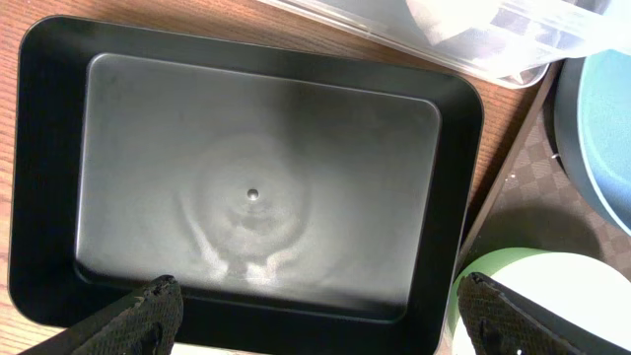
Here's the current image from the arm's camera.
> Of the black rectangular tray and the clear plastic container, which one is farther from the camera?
the black rectangular tray
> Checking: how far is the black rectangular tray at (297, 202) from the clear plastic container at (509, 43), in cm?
approximately 16.2 cm
